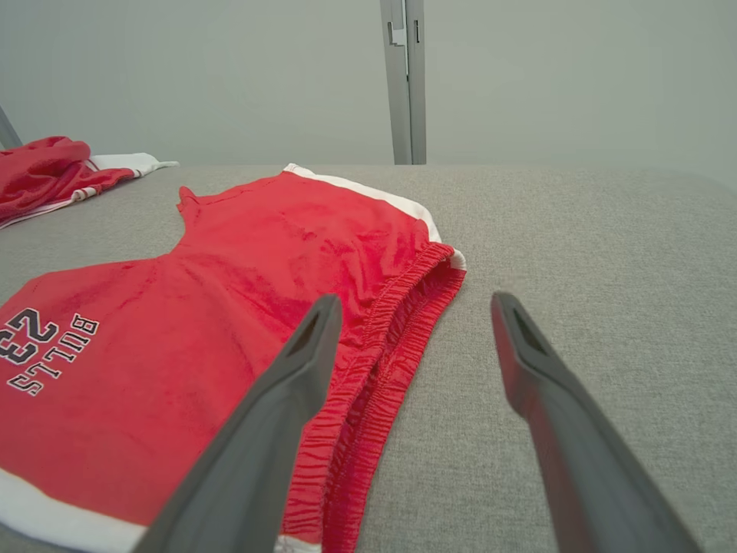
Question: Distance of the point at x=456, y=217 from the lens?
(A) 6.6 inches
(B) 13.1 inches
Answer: B

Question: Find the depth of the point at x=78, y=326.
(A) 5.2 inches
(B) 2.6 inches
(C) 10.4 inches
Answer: C

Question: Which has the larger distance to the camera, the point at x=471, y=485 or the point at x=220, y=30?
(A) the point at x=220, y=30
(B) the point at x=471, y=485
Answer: A

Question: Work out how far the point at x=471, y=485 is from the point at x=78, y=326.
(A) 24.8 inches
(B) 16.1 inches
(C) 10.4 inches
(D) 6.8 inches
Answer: C

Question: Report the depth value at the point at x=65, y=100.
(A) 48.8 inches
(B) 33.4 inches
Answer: B

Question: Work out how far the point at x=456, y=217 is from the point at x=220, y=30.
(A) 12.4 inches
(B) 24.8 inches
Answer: B

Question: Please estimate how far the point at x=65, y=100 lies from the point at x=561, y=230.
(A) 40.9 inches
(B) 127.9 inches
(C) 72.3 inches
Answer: A

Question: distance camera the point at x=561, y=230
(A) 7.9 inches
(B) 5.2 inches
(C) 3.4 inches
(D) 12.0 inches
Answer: D

